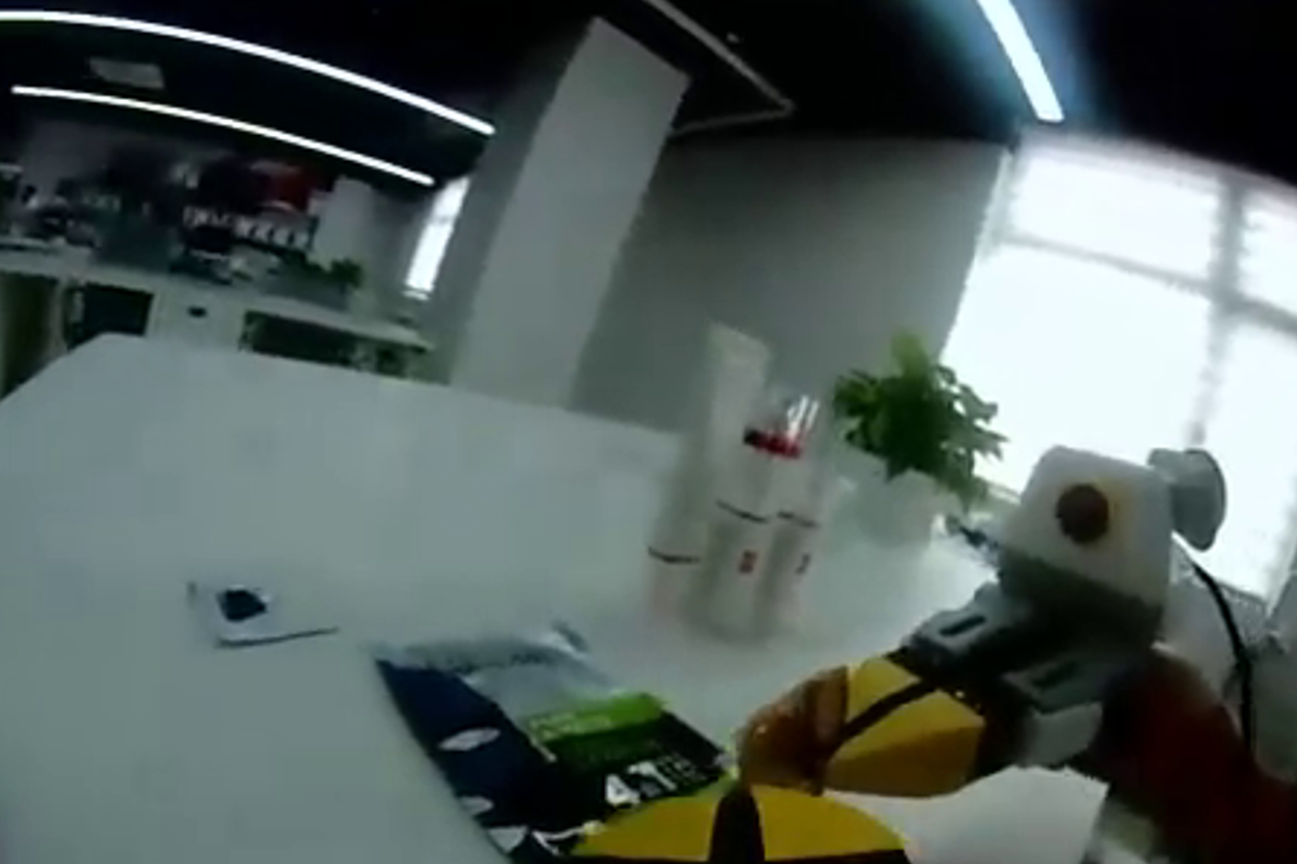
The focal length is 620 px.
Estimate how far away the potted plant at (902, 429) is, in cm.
122.9
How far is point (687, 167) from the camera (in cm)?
355.4
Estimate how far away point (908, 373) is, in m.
1.173
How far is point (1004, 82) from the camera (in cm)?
222.8
